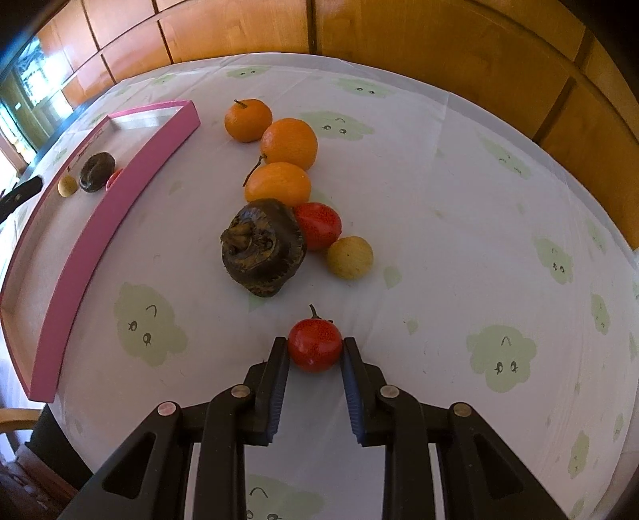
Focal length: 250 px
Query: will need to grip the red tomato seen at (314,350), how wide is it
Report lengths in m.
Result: around 0.027 m
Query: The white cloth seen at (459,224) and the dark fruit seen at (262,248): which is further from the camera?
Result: the white cloth
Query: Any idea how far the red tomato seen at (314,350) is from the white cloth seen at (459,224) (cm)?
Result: around 13.7 cm
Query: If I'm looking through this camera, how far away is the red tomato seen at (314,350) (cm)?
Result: around 10.7 cm
